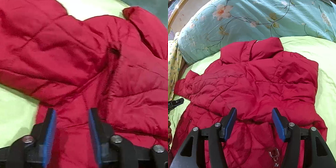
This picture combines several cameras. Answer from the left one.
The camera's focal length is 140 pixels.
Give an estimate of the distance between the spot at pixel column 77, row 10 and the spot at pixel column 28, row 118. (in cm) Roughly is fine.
Roughly 23 cm.
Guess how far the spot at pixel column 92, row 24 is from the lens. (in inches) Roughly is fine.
Maybe 9 in.
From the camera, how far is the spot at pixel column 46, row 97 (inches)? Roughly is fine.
Roughly 6 in.
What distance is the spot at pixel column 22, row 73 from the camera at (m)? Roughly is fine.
0.14 m from the camera.
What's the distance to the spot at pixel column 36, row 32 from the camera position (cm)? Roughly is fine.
About 14 cm.
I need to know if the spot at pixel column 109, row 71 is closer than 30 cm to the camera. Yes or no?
Yes
